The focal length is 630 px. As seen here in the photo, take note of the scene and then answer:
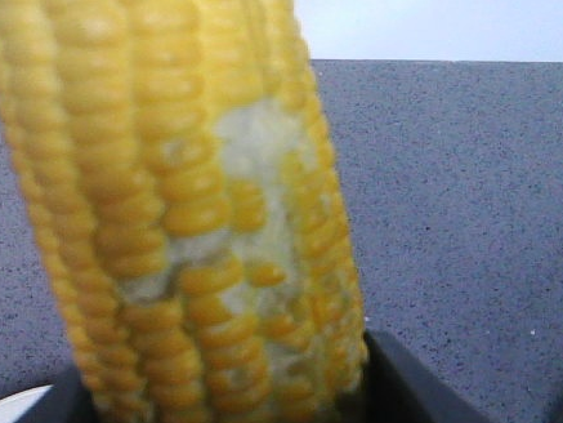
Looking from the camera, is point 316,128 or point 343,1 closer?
point 316,128

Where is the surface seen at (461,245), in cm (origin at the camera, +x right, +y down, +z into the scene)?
(13.3, 2.6, 48.4)

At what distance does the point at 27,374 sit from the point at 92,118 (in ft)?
1.220

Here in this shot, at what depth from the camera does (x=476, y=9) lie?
555 mm

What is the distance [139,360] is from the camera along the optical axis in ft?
0.275

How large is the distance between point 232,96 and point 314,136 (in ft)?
0.048

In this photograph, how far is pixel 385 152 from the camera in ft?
1.743

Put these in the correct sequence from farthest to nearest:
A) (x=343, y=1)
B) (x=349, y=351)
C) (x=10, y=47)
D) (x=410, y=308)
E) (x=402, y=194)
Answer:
(x=343, y=1)
(x=402, y=194)
(x=410, y=308)
(x=349, y=351)
(x=10, y=47)

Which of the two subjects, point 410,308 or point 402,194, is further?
point 402,194

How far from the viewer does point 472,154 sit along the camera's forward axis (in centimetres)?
53.8

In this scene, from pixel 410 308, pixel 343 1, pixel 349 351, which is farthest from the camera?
pixel 343 1

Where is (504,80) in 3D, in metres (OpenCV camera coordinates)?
(0.199, -0.117, 0.591)

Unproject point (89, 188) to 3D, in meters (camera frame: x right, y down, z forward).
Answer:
(-0.023, -0.003, 0.076)

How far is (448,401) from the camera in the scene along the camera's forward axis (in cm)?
8.9

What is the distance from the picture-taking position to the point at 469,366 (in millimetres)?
428

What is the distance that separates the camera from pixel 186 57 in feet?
0.244

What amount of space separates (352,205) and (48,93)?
431 millimetres

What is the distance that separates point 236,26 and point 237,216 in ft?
0.076

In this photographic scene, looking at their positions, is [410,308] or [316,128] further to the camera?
[410,308]

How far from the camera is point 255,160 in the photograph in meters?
0.080

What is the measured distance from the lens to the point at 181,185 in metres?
0.077

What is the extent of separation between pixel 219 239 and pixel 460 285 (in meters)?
0.410

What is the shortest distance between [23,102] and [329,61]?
535 millimetres
